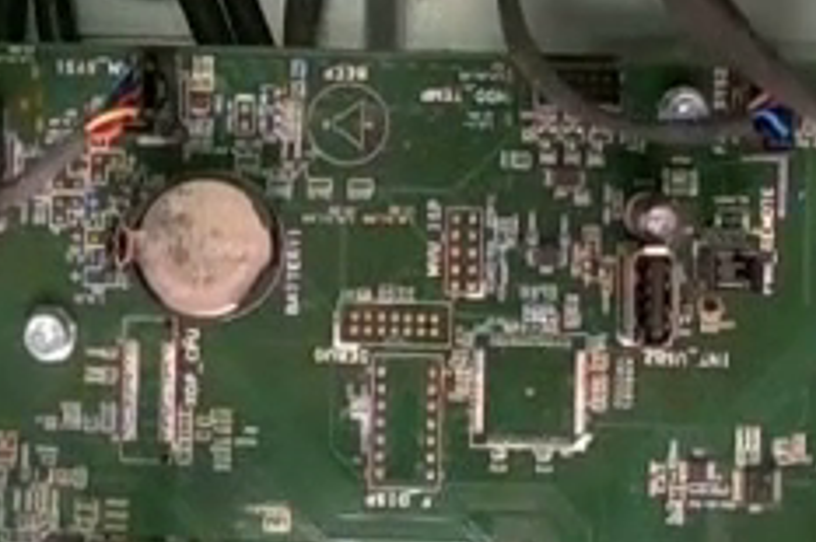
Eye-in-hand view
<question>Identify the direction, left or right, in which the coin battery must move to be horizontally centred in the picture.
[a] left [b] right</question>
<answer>[b]</answer>
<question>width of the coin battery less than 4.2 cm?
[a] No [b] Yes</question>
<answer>[b]</answer>
